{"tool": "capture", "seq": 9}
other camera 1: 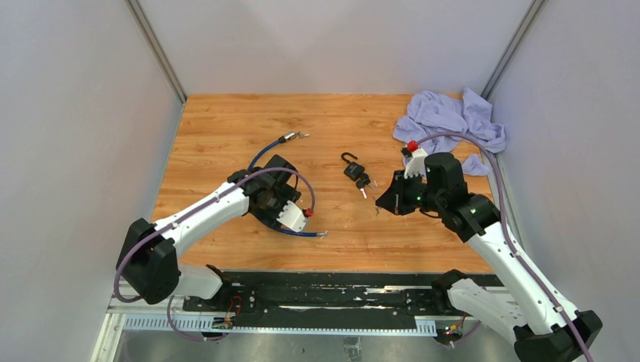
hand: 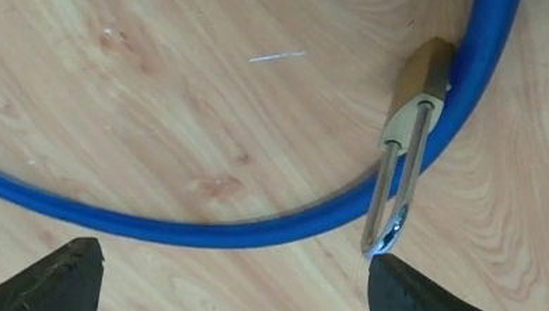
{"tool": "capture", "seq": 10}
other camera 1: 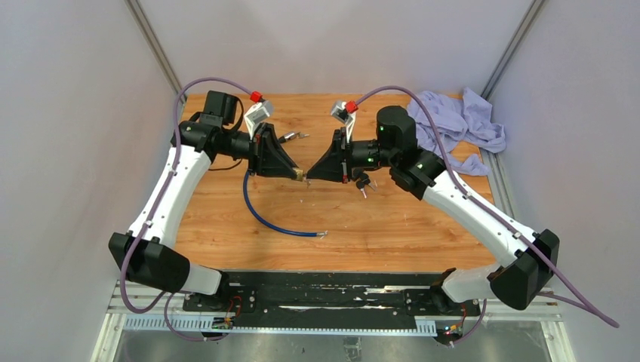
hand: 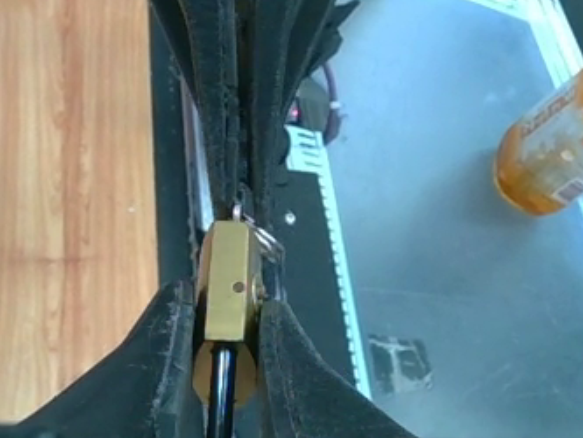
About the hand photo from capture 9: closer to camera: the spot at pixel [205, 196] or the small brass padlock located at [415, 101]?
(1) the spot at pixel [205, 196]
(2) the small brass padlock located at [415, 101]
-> 2
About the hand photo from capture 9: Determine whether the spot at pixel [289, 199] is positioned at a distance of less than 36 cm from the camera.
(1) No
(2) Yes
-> 2
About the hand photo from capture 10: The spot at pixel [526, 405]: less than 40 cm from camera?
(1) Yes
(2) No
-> 2
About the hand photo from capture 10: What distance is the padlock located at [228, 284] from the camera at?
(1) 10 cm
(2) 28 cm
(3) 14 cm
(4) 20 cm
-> 3
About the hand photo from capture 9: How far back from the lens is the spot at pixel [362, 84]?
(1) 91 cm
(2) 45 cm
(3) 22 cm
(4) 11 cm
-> 3
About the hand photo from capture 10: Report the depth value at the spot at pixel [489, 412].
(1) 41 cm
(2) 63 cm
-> 2
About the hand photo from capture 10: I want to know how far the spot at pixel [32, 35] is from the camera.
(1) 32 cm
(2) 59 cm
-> 2
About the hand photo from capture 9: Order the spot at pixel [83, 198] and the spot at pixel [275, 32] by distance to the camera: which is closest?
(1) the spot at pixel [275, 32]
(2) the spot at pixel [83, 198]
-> 1
